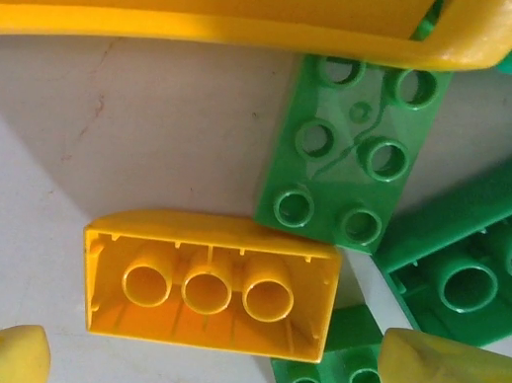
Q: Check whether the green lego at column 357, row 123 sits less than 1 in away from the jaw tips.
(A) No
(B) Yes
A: A
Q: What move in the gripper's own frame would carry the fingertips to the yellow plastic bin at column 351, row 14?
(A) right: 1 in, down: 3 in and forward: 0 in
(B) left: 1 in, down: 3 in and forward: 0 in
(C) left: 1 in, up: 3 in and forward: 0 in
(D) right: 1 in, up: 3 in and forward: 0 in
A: D
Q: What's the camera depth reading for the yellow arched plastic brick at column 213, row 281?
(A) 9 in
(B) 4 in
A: B
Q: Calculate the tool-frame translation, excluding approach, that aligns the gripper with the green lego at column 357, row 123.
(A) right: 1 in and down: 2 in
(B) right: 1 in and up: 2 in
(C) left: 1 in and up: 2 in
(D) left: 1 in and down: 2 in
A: B
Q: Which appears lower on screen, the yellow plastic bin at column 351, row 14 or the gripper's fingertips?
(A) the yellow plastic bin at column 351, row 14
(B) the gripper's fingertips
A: B
